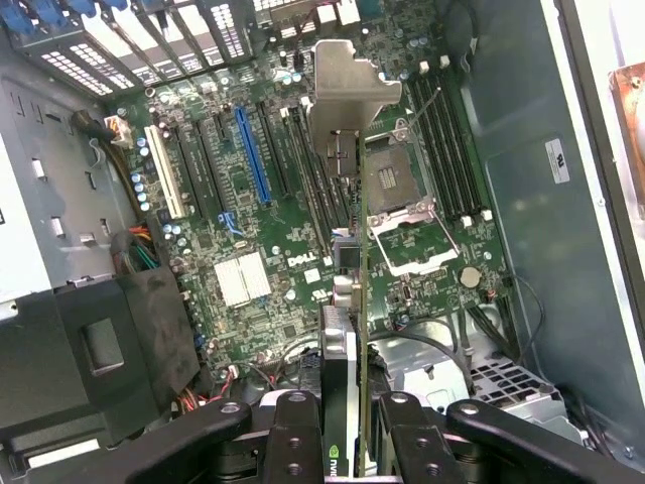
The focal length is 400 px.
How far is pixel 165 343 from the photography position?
0.297 meters

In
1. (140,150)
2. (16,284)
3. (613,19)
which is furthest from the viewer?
(613,19)

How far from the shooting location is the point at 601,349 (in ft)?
0.904

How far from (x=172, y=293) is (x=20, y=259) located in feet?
0.407

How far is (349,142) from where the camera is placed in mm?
139

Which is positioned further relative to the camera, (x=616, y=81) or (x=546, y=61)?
(x=616, y=81)

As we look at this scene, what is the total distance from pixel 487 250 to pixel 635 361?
162mm

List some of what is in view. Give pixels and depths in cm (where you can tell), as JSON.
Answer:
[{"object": "gpu", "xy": [353, 304]}, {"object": "open CPU socket", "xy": [398, 193], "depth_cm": 37.8}, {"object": "motherboard", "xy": [253, 271], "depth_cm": 37.0}]

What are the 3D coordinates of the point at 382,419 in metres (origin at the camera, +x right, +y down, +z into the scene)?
(0.015, 0.044, 0.099)

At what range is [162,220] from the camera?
36.8 cm

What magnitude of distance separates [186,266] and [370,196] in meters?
0.186

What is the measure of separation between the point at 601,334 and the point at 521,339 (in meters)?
0.134

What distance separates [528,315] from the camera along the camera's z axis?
14.85 inches

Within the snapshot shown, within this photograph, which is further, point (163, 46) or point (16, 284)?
point (163, 46)

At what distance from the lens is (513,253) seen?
372mm

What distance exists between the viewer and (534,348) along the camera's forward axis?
1.261ft

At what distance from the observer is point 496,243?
0.387 meters

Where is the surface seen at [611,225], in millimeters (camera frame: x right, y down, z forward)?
(175, -13, 237)
